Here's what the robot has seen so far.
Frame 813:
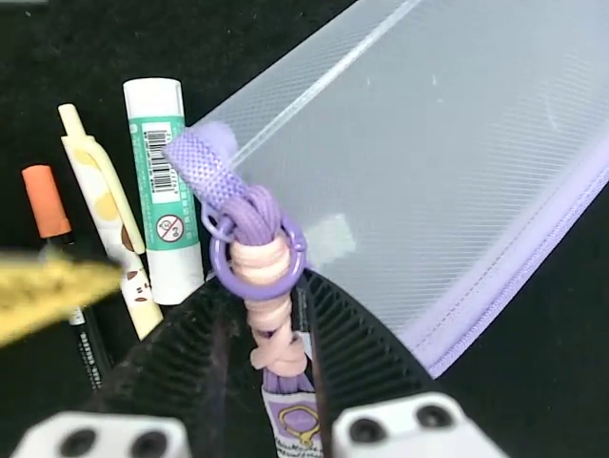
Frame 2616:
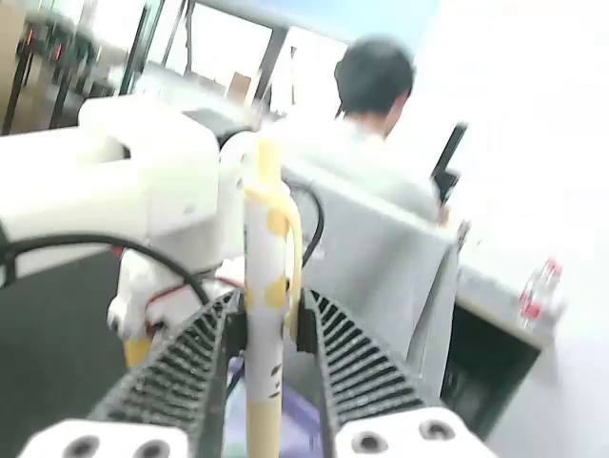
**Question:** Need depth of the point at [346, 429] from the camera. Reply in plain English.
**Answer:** The camera is 7.5 centimetres from the point at [346, 429].

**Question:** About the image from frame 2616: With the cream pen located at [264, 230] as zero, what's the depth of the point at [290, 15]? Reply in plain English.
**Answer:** The point at [290, 15] is 248.5 centimetres farther back.

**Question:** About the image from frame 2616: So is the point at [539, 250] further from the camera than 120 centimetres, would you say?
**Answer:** Yes.

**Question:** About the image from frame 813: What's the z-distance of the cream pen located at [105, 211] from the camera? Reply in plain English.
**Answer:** The depth is 16.3 centimetres.

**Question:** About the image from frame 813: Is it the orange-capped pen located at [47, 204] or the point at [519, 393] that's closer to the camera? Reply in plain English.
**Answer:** Pretty sure it's the orange-capped pen located at [47, 204].

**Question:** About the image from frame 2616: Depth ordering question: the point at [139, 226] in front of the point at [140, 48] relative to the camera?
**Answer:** Yes.

